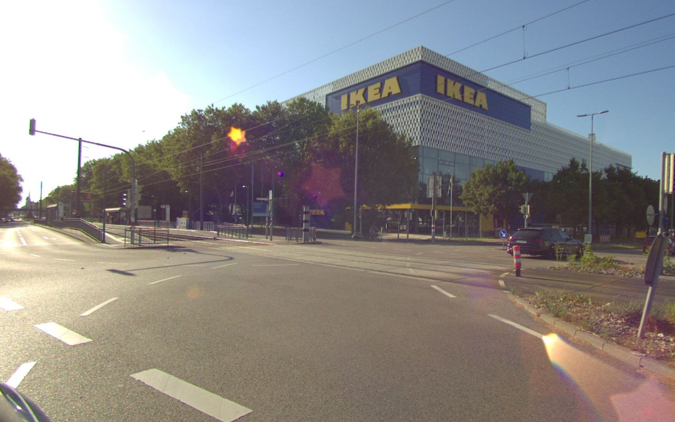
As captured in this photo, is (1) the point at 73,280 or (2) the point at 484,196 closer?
(1) the point at 73,280

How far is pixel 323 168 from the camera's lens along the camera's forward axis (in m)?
59.0

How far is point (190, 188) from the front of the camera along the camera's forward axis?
67.1 meters

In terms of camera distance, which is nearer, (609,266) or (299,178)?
(609,266)

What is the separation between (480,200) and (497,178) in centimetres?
362

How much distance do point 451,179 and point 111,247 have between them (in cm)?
5075

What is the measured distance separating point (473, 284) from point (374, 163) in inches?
1611

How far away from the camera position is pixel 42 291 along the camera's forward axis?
8754 mm

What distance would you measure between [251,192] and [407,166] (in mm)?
30600

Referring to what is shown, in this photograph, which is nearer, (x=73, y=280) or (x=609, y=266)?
(x=73, y=280)

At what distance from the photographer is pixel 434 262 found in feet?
49.5

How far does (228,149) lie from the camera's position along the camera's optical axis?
68.1m

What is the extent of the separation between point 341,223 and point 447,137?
33.4m

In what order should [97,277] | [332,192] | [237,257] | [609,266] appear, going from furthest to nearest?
[332,192] > [237,257] > [609,266] > [97,277]

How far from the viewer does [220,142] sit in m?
65.8

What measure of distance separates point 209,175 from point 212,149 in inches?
430

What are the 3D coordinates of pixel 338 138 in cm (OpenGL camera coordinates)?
(21, 928, -5239)

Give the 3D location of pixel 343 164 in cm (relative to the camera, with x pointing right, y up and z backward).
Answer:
(81, 569, -5059)

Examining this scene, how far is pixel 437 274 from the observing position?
1134 cm

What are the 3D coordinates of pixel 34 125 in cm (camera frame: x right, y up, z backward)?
(-1588, 439, -2153)

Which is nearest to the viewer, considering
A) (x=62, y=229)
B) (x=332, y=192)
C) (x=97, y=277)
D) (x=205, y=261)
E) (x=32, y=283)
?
(x=32, y=283)

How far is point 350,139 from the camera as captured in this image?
168 ft

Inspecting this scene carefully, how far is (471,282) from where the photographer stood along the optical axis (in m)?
9.78
